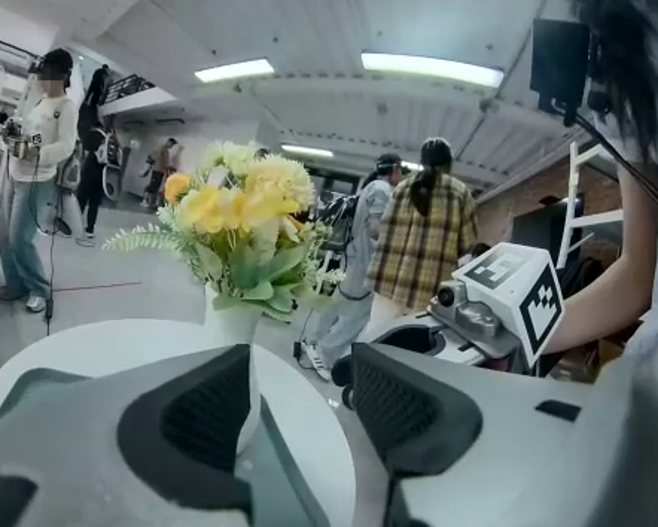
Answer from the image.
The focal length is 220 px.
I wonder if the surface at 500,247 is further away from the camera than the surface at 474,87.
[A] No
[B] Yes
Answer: [A] No
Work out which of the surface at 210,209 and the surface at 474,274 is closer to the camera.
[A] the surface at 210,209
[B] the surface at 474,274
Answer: [A] the surface at 210,209
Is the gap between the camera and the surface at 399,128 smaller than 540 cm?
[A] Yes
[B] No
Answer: [A] Yes
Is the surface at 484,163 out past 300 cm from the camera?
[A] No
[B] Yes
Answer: [B] Yes
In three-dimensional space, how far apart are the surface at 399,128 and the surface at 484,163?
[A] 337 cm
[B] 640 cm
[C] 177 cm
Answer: [C] 177 cm
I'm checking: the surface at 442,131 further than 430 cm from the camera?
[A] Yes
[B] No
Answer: [B] No
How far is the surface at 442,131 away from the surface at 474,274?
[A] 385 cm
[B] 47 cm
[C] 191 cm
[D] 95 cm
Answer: [A] 385 cm
